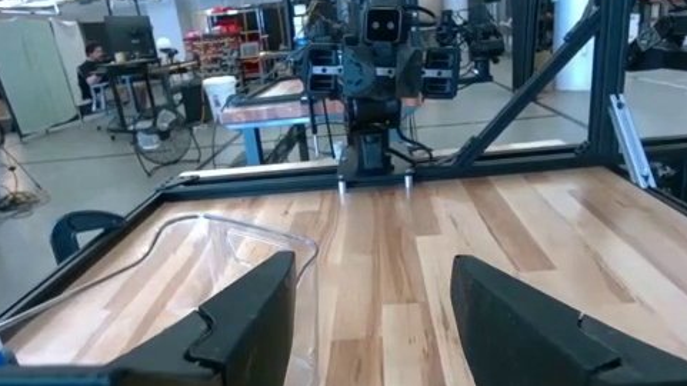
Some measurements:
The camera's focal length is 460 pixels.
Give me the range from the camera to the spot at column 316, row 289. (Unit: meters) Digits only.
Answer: 0.48
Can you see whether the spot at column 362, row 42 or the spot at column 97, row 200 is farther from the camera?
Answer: spot at column 97, row 200
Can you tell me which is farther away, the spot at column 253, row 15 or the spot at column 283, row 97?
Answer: spot at column 253, row 15
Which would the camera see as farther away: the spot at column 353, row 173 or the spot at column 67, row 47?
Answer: spot at column 67, row 47
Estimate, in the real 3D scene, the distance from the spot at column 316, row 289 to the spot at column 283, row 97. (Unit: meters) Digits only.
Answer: 1.68
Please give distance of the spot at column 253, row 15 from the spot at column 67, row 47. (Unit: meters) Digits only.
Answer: 1.81
